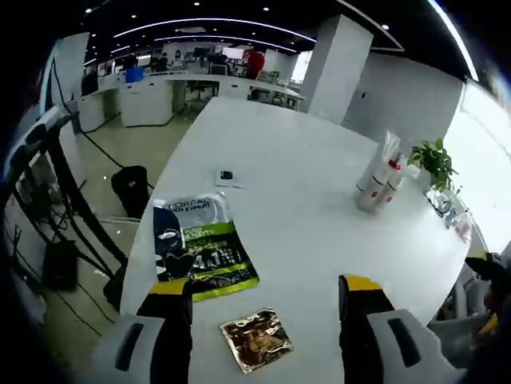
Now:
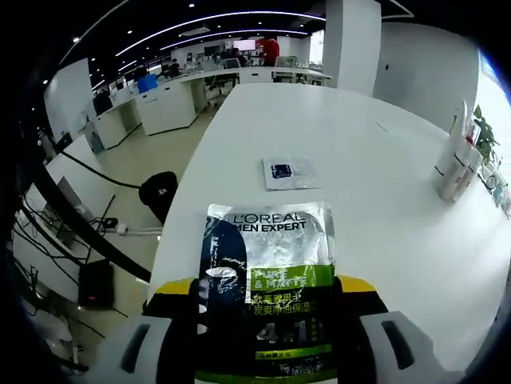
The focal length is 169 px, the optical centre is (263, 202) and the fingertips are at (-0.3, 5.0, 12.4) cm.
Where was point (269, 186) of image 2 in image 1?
[217, 184]
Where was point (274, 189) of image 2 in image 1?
[219, 185]
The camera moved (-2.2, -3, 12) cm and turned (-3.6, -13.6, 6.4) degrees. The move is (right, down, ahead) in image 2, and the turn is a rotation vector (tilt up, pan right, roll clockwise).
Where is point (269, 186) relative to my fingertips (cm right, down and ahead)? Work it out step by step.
Same point in image 1: (217, 184)
Lens distortion: too large to triangulate
Depth by eye ≈ 18.2 cm
Right of the camera = (x - centre x) · depth / focal length = (269 - 263) · 18.2 / 169 = 0.6 cm
Down from the camera = (y - centre y) · depth / focal length = (186 - 202) · 18.2 / 169 = -1.7 cm
Offset = (right, down, depth) - fingertips = (0.6, -1.7, 18.2) - (-0.3, 5.0, 12.4) = (0.9, -6.7, 5.8) cm
Between the fingers? no
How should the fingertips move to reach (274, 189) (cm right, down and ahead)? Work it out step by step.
Same point in image 1: (219, 185)
Lens distortion: too large to triangulate
Depth by eye ≈ 18.0 cm
Right of the camera = (x - centre x) · depth / focal length = (274 - 263) · 18.0 / 169 = 1.2 cm
Down from the camera = (y - centre y) · depth / focal length = (189 - 202) · 18.0 / 169 = -1.4 cm
Offset = (right, down, depth) - fingertips = (1.2, -1.4, 18.0) - (-0.3, 5.0, 12.4) = (1.5, -6.4, 5.6) cm
Between the fingers? no
